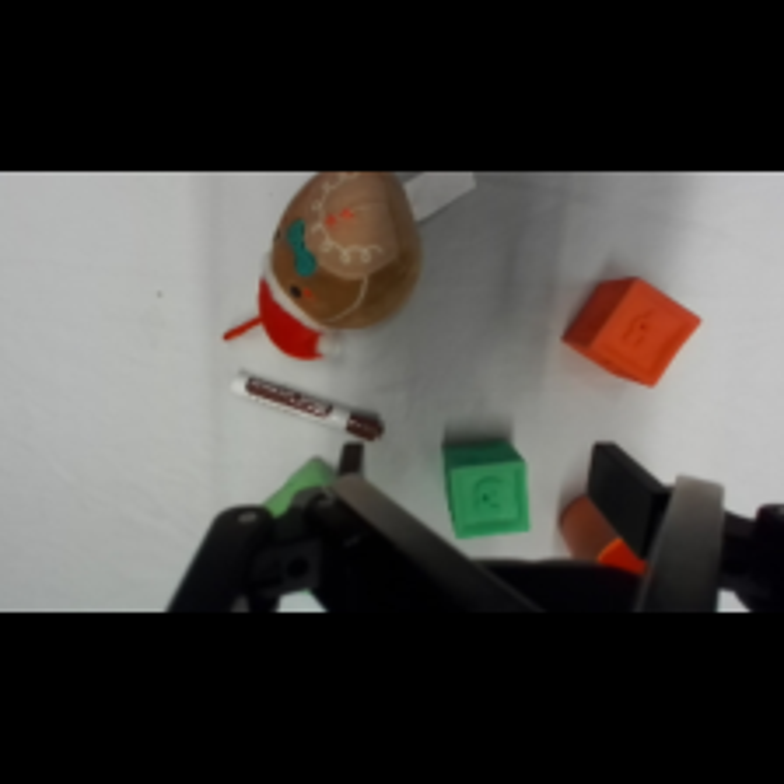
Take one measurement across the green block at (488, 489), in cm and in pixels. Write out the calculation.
Actual size ≈ 5.8 cm
Edge pixels: (451, 493), (527, 485)
Size in pixels = √((527 - 451)² + (493 - 485)²) = 76 px
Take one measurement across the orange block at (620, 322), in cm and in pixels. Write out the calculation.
Actual size ≈ 7.7 cm
Edge pixels: (585, 299), (675, 359)
Size in pixels = √((675 - 585)² + (359 - 299)²) = 108 px
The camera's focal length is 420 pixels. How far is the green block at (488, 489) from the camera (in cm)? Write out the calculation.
Distance from the camera = focal length · actual size / size in pixels = 420 · 5.8 / 76 = 32.1 cm
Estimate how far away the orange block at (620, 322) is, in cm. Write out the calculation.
Distance from the camera = focal length · actual size / size in pixels = 420 · 7.7 / 108 = 29.9 cm
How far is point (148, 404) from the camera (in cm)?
35.6
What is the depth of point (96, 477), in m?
0.37
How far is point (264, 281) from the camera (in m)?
0.29
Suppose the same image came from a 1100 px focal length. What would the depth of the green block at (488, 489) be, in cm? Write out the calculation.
Distance from the camera = focal length · actual size / size in pixels = 1100 · 5.8 / 76 = 83.9 cm
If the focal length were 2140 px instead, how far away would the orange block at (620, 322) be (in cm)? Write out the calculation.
Distance from the camera = focal length · actual size / size in pixels = 2140 · 7.7 / 108 = 152.6 cm
